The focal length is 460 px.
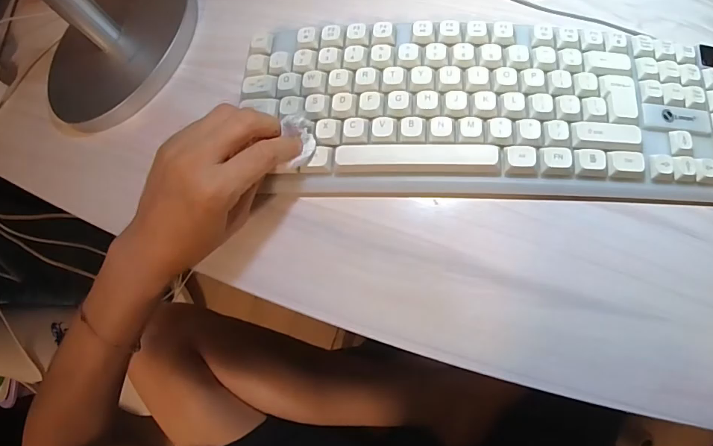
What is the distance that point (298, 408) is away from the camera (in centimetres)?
48.5

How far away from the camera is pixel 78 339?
265 millimetres

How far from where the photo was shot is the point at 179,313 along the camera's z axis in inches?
18.49

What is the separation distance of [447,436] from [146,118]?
1.530 feet

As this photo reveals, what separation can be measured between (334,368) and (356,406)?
0.052 meters

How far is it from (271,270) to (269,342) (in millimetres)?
199

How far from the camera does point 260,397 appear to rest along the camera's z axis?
18.94 inches

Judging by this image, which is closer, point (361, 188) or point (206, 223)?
point (206, 223)

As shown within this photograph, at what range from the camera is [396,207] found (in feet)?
0.979

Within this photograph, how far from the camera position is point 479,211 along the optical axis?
28.5cm

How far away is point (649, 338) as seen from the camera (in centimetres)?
24.4

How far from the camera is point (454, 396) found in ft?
1.622

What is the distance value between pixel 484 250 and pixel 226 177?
16.1cm

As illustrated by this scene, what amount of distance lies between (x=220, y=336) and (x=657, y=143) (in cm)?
45.0

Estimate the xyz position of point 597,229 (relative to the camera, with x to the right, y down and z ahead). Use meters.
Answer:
(0.155, 0.003, 0.266)

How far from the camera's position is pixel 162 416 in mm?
470

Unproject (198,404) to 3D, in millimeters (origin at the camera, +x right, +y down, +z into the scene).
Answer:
(-185, 201, 472)

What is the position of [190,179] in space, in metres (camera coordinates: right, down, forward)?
(-0.092, -0.024, 0.241)

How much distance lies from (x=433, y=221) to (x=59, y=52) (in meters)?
0.419
